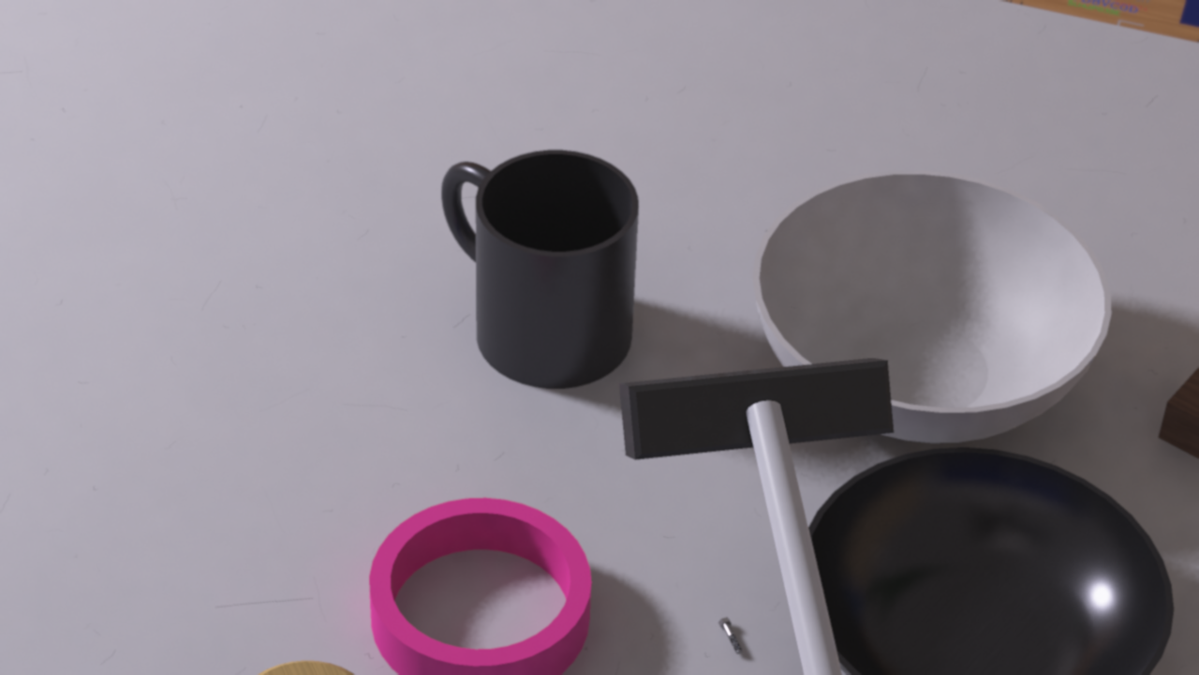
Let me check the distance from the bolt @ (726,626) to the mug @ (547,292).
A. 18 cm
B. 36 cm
A
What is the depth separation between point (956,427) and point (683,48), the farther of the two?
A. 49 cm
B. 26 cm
B
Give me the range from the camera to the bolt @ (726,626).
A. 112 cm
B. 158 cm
A
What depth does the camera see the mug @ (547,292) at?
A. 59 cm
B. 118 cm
B
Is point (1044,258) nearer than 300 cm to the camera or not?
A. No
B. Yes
B
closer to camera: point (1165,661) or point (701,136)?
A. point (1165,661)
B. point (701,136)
A
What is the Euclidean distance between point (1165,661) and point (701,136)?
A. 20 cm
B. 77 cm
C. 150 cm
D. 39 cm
D
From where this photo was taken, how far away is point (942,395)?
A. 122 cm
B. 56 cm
A
